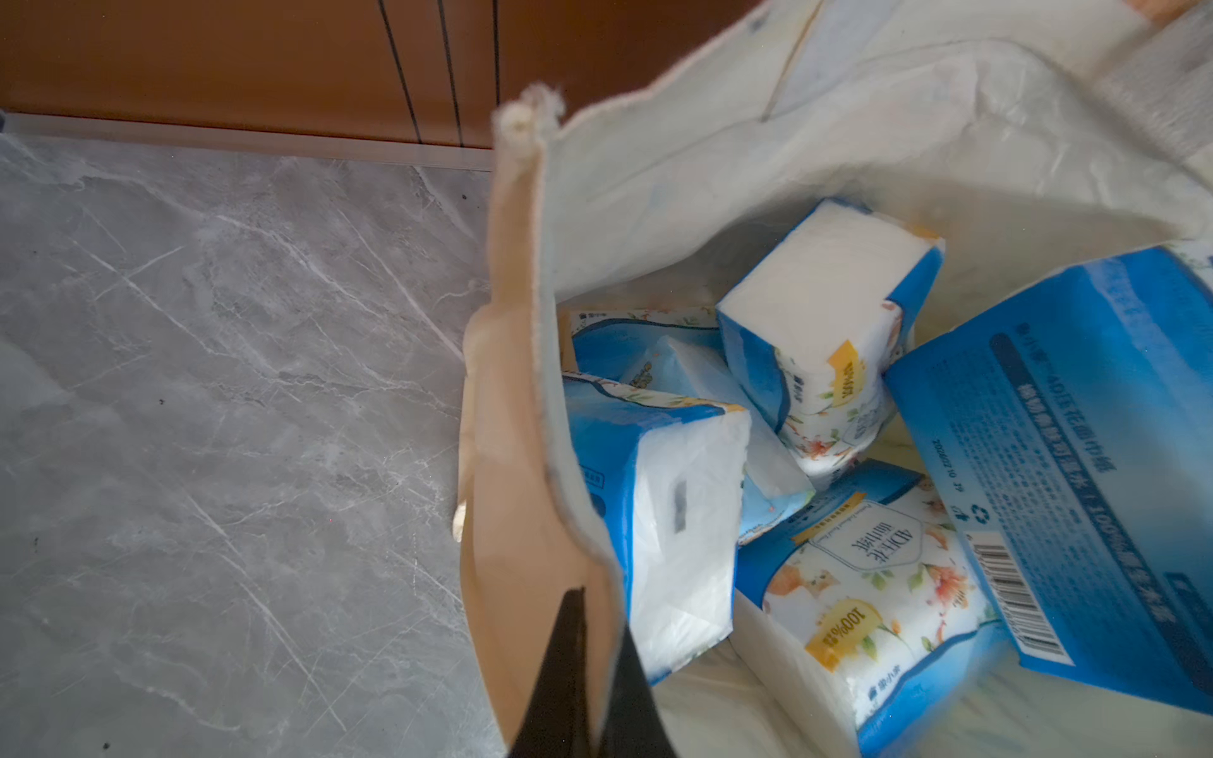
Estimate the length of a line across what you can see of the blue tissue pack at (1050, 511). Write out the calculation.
Real span ≈ 14.6 cm
Endpoints: (1050, 278), (1050, 674)
Span in pixels = 674 − 278 = 396 px
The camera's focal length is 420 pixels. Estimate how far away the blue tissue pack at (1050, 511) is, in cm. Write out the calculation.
Depth = focal length × real span ÷ span in pixels = 420 × 14.6 ÷ 396 = 15.5 cm
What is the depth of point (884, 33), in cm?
10.0
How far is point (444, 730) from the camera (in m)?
0.299
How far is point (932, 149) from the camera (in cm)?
15.5
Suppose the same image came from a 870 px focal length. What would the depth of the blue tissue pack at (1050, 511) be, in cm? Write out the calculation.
Depth = focal length × real span ÷ span in pixels = 870 × 14.6 ÷ 396 = 32.1 cm
